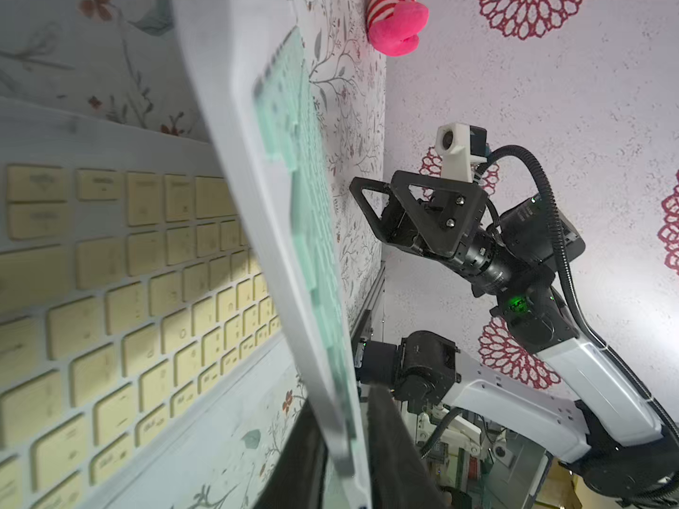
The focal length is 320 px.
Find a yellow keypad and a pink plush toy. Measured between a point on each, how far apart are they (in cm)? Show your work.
Yellow keypad: at (73, 320), depth ≈ 9.6 cm
Pink plush toy: at (396, 16), depth ≈ 42.6 cm
Difference in the image plane ≈ 31.6 cm
Depth difference = 42.6 − 9.6 = 33.0 cm
Straight-line distance = √(difference in the image plane² + depth difference²) = √(31.6² + 33.0²) = 45.7 cm
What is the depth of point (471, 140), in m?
0.339
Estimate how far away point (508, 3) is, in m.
0.620
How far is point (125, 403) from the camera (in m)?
0.114
